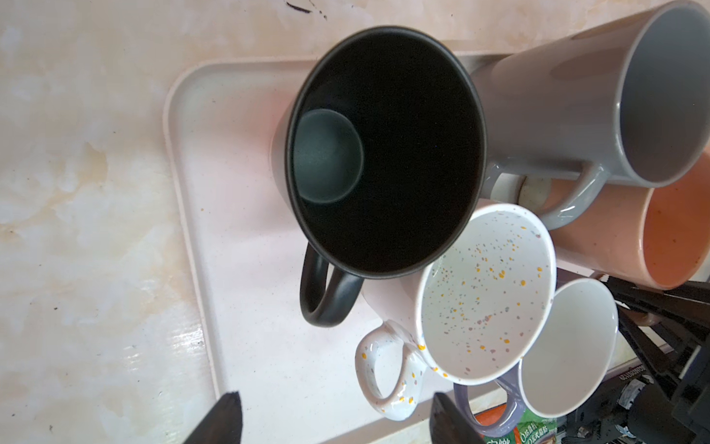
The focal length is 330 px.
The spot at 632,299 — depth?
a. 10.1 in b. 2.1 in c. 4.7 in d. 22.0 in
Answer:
a.
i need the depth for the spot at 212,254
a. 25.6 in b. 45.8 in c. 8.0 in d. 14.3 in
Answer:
c.
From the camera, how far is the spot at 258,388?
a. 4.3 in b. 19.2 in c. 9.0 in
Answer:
c.
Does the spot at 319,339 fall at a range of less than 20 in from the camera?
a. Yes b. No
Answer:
a.
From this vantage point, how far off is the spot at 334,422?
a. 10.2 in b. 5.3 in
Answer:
a.
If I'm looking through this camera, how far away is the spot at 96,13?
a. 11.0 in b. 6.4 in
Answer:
b.
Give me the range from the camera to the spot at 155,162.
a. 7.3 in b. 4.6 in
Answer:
a.
